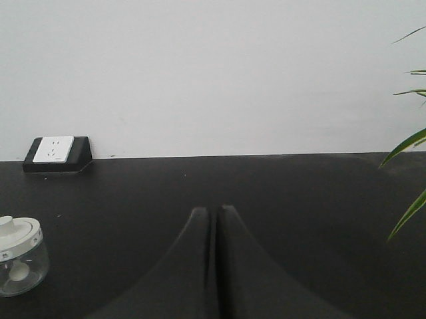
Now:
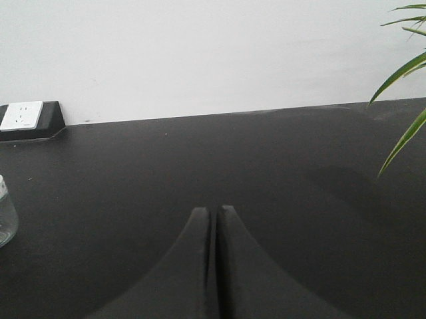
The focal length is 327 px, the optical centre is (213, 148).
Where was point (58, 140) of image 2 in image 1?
[85, 175]
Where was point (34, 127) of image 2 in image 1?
[65, 161]
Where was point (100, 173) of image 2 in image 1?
[123, 213]
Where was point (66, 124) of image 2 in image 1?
[93, 158]
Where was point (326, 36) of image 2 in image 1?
[343, 89]
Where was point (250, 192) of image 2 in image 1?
[263, 246]
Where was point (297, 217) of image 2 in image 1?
[306, 278]
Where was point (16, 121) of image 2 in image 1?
[48, 154]
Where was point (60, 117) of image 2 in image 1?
[88, 151]
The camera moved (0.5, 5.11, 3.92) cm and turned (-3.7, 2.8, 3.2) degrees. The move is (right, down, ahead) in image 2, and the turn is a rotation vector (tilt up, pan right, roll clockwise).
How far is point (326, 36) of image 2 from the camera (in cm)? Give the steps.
Same point in image 1: (343, 89)
Lens distortion: small
With the camera's turn undone = (343, 89) rotated by (3.7, -2.8, -3.2) degrees = (323, 61)
Parallax in y = 61 - 36 = 25 px
Pixels from centre = 61 - 148 = -87 px
Depth = (focal length · move down - pixels from centre · move ahead) / parallax = (327 · 5.11 - (-87) · 3.92) / 25 = (1670.97 - (-341.04)) / 25 = 2012.01 / 25 = 80.5 cm
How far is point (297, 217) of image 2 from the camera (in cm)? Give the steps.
Same point in image 1: (306, 278)
Lens distortion: small
With the camera's turn undone = (306, 278) rotated by (3.7, -2.8, -3.2) degrees = (293, 248)
Parallax in y = 248 - 217 = 31 px
Pixels from centre = 248 - 148 = 100 px
Depth = (focal length · move down - pixels from centre · move ahead) / parallax = (327 · 5.11 - 100 · 3.92) / 31 = (1670.97 - 392) / 31 = 1278.97 / 31 = 41.3 cm
